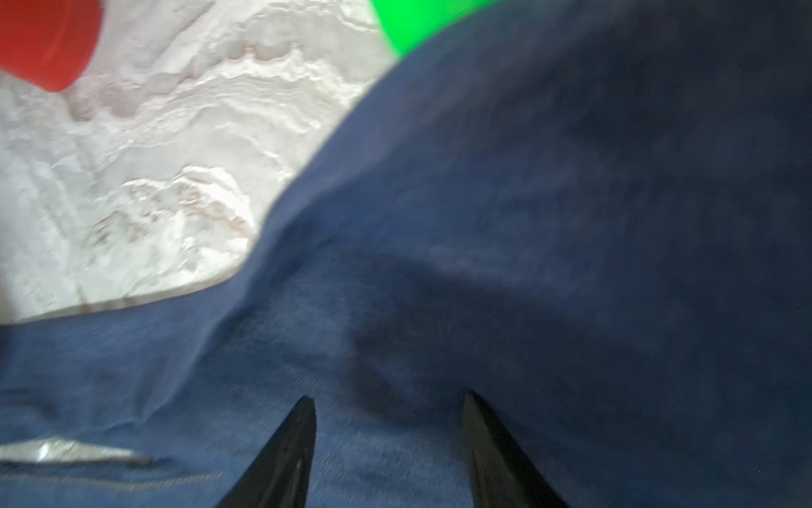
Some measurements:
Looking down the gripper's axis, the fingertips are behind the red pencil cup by 185 millimeters.
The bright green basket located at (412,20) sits 172 millimeters from the gripper's fingertips.
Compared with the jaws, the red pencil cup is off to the left.
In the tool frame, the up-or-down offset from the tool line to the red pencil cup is 127 millimeters up.
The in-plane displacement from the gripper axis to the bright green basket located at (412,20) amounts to 16 millimeters right and 121 millimeters up.
